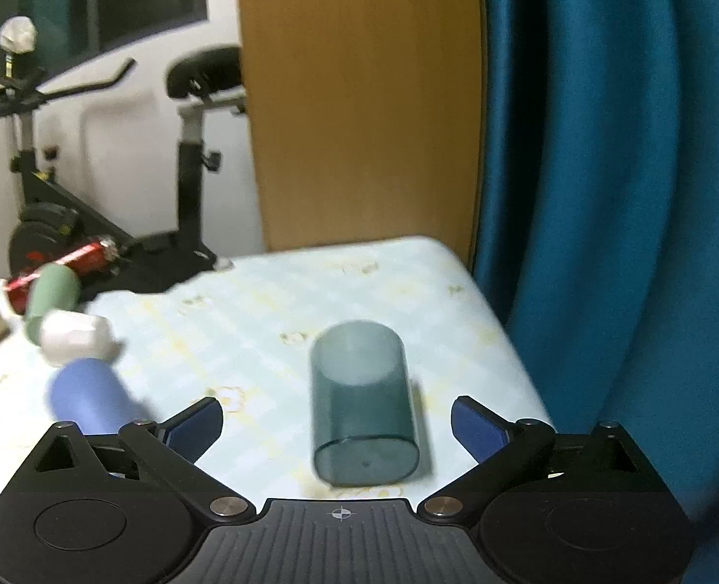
How distant is the teal curtain @ (613, 168) from the point at (385, 298) in inches?
Roughly 11.0 inches in a straight line.
Farther one, the blue cup @ (93, 398) or the point at (182, 119)?
The point at (182, 119) is the more distant one.
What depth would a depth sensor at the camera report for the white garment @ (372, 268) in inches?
I don't see any white garment in this image.
Give a pixel on a wooden panel, and its distance along the optical axis in inches.
(364, 110), 16.3 inches
